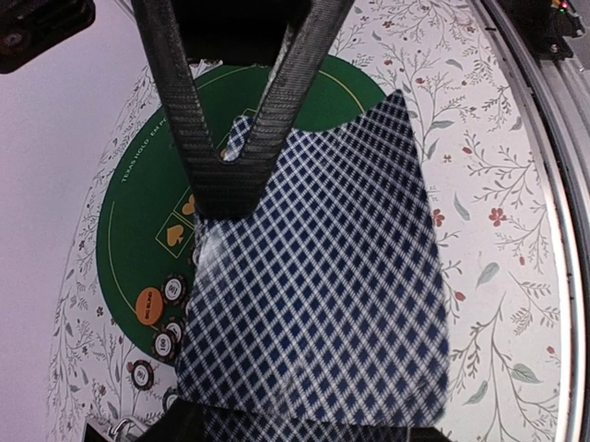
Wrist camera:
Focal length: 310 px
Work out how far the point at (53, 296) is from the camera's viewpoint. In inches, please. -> About 17.0 in
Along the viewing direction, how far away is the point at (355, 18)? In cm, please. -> About 44.2 cm
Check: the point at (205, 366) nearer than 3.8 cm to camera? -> No
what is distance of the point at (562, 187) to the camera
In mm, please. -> About 251 mm
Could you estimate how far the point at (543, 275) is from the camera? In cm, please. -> About 22.0 cm
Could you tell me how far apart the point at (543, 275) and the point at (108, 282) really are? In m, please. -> About 0.534 m
